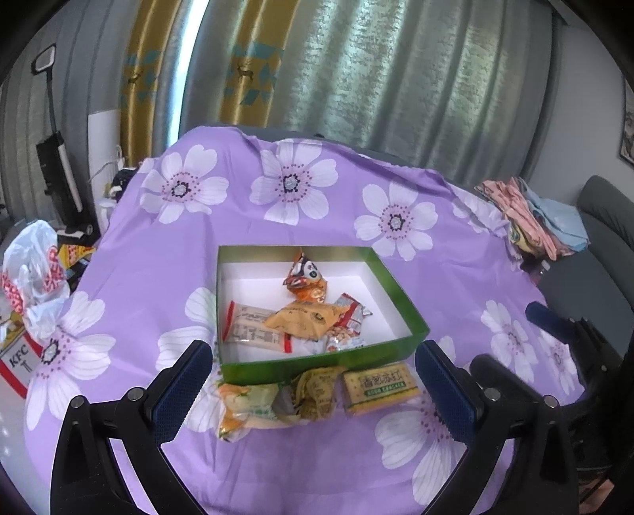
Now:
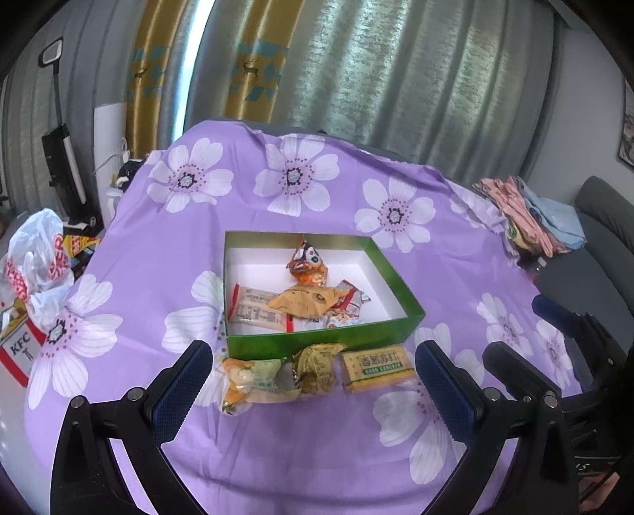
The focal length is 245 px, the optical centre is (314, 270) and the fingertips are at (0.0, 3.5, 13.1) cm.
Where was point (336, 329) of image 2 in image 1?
[336, 352]
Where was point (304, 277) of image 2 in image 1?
[302, 293]
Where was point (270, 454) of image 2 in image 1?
[269, 480]
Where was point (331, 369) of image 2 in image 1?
[331, 394]
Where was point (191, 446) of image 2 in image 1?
[189, 472]
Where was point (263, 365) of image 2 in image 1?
[260, 391]
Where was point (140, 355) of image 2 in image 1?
[134, 378]
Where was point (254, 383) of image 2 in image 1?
[250, 411]
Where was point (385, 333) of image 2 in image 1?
[388, 352]
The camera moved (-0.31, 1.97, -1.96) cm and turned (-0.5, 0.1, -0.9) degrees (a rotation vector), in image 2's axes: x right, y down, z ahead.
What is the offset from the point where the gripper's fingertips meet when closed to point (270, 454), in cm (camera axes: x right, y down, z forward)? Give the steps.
Same point in image 1: (269, 480)
Lens distortion: too large to triangulate
Depth ≈ 19.7 cm
Right of the camera ≈ -4.6 cm
Down from the camera ≈ 19.0 cm
From the fingertips = (right, down, depth) - fingertips = (-4.6, 19.0, 19.7) - (0.0, 3.5, 13.1) = (-4.6, 15.5, 6.6) cm
Would the fingertips close on that exact spot? no
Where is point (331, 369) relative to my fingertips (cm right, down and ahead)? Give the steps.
Same point in image 1: (331, 394)
Lens distortion: too large to triangulate
Depth ≈ 24.9 cm
Right of the camera ≈ 1.8 cm
Down from the camera ≈ 10.7 cm
From the fingertips = (right, down, depth) - fingertips = (1.8, 10.7, 24.9) - (0.0, 3.5, 13.1) = (1.8, 7.2, 11.8) cm
Would the fingertips close on that exact spot? no
